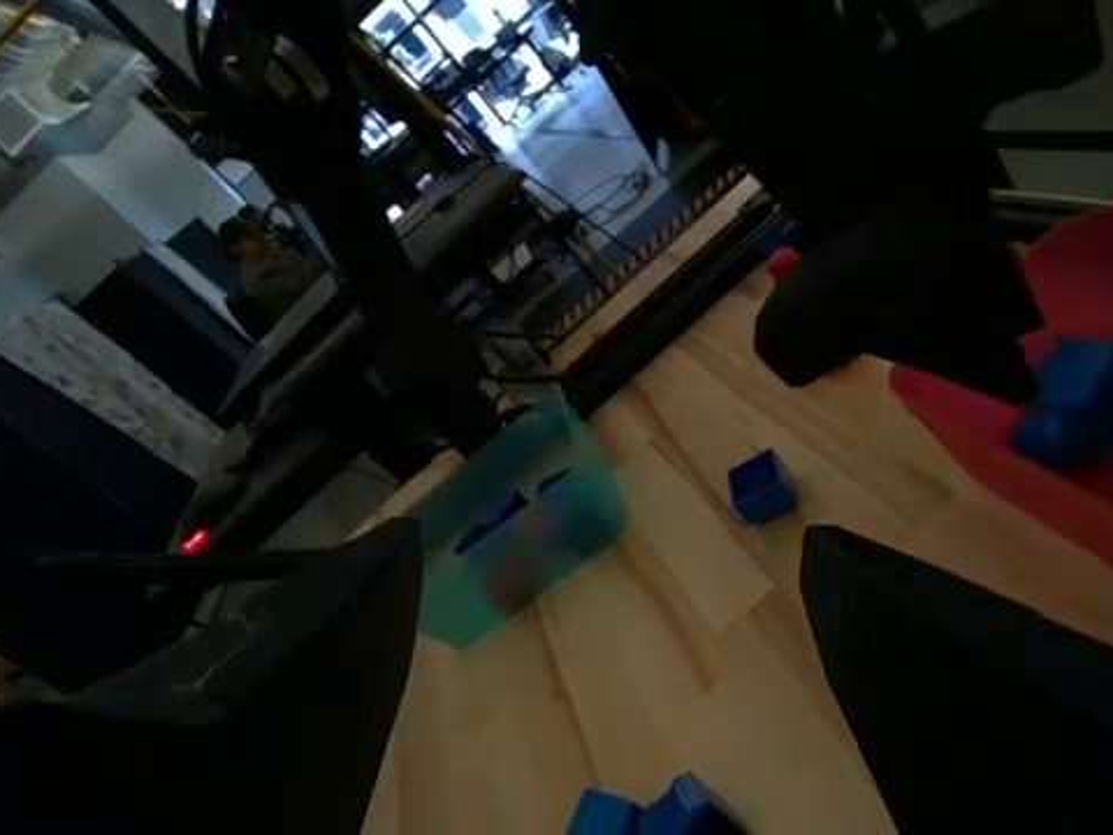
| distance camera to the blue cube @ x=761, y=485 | 17 in. |
